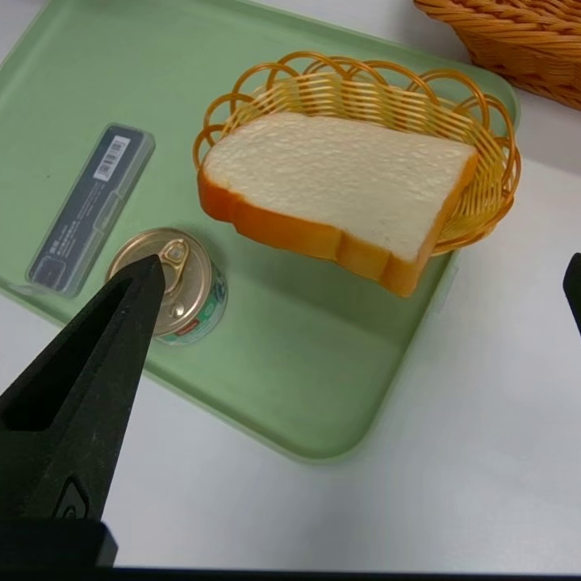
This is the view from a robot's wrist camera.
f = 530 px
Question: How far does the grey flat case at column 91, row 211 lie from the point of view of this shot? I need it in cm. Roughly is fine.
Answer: 35cm or so.

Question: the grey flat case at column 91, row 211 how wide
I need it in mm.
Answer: Maybe 37mm.

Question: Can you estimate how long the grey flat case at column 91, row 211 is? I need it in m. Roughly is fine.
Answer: Estimated 0.13m.

